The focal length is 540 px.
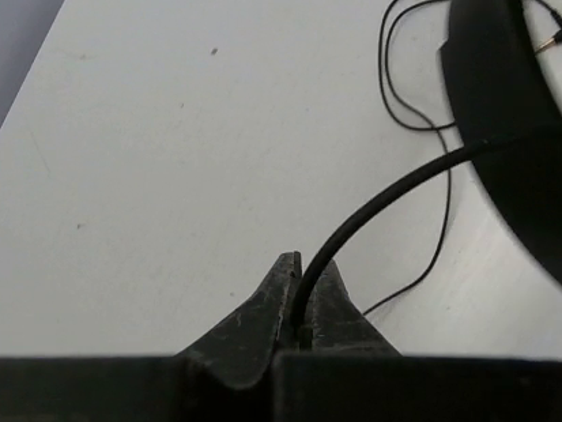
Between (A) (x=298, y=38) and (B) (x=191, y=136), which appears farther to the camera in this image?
(B) (x=191, y=136)

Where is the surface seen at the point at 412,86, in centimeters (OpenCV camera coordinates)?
(9.8, -9.2, 38.7)

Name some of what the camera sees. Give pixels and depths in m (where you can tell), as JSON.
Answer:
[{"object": "headband", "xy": [542, 177], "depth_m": 0.098}, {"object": "thin black cord", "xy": [448, 158]}]

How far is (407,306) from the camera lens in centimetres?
36.3

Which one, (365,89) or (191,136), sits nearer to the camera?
(365,89)

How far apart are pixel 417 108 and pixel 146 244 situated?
0.850ft

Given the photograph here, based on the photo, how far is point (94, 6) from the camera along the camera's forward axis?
1.848 ft

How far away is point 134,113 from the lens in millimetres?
513

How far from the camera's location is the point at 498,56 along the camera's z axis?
0.101 meters

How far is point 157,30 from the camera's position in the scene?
51.7 cm

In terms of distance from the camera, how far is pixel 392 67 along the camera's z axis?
15.66 inches

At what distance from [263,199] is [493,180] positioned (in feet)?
1.073

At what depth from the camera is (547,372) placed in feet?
0.107

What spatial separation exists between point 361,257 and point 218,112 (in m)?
0.183

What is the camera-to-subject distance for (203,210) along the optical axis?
0.457 meters

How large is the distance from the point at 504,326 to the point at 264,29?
305mm

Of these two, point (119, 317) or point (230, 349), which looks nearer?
point (230, 349)

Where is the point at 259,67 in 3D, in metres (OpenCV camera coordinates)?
(-0.018, -0.121, 0.455)
